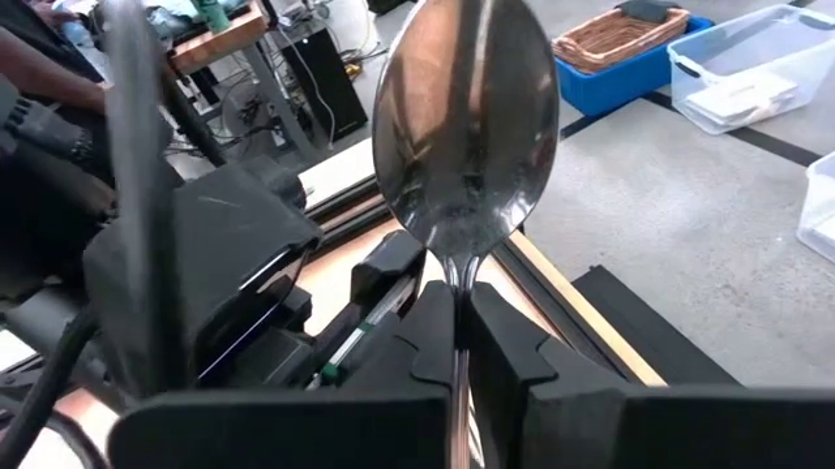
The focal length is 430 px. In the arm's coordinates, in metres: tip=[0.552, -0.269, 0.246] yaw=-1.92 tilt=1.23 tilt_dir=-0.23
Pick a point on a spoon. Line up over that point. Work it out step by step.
Spoon: at (466, 130)
Spot straight below the gripper: (455, 306)
Error right in the picture ≈ 0.014 m
Error up in the picture ≈ 0.015 m
Picture right, in the arm's axes = (cos(yaw), sin(yaw)) = (cos(-1.92), sin(-1.92)) = (-0.342, -0.940)
Picture up, in the arm's axes = (-sin(yaw), cos(yaw)) = (0.940, -0.342)
Move = error right · picture right + error up · picture up = 0.014 · (-0.342, -0.940) + 0.015 · (0.940, -0.342) = (0.009, -0.018) m
Goal = tip + move = (0.552, -0.269) + (0.009, -0.018) = (0.561, -0.287) m
Distance to move = √(0.009² + (-0.018)²) = 0.02012 m
Lined up before the move (within 0.02 m)? 0.02012 ≥ 0.02, so no
